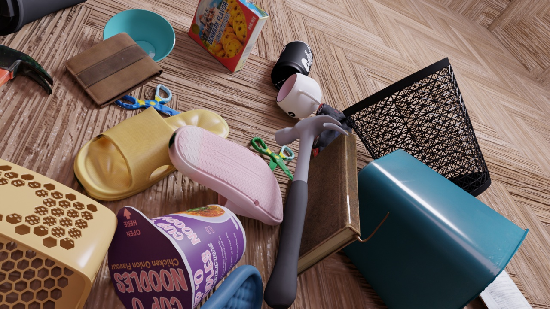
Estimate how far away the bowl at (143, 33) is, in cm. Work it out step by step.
Edge pixels: (109, 19), (173, 47)
Actual size parallel to the image plane ≈ 12.8 cm
Size in the image = √((173 - 109)² + (47 - 19)²) = 70 px
Focal length ≈ 390 px
Distance = focal length · actual size / size in the image = 390 · 12.8 / 70 = 71.3 cm
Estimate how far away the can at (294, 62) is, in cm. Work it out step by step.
Edge pixels: (270, 75), (312, 53)
Actual size parallel to the image plane ≈ 11.0 cm
Size in the image = √((312 - 270)² + (75 - 53)²) = 47 px
Distance = focal length · actual size / size in the image = 390 · 11.0 / 47 = 91.3 cm
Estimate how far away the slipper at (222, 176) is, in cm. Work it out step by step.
Edge pixels: (170, 137), (283, 212)
Actual size parallel to the image plane ≈ 19.6 cm
Size in the image = √((283 - 170)² + (212 - 137)²) = 136 px
Distance = focal length · actual size / size in the image = 390 · 19.6 / 136 = 56.2 cm
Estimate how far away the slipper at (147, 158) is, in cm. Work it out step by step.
Edge pixels: (85, 192), (220, 115)
Actual size parallel to the image plane ≈ 22.7 cm
Size in the image = √((220 - 85)² + (192 - 115)²) = 155 px
Distance = focal length · actual size / size in the image = 390 · 22.7 / 155 = 57.1 cm
